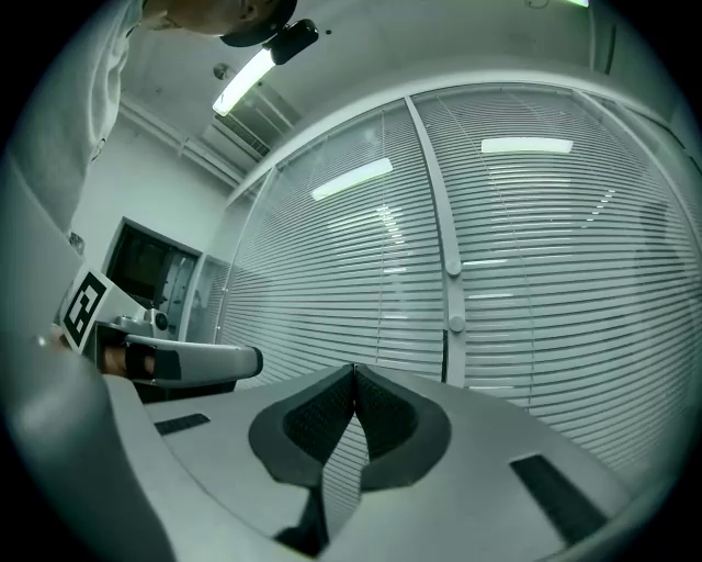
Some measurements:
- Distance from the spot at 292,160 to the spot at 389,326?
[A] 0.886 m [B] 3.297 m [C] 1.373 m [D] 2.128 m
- C
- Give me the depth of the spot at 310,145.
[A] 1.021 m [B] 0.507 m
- A
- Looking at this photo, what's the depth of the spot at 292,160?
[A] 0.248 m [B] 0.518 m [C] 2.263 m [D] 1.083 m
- D
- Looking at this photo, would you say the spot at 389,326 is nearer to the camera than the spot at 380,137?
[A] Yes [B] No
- A
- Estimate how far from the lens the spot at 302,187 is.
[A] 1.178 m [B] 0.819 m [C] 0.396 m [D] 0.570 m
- B
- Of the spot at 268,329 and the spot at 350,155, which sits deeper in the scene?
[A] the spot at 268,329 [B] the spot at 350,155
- B
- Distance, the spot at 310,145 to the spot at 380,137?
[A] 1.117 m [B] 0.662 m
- B
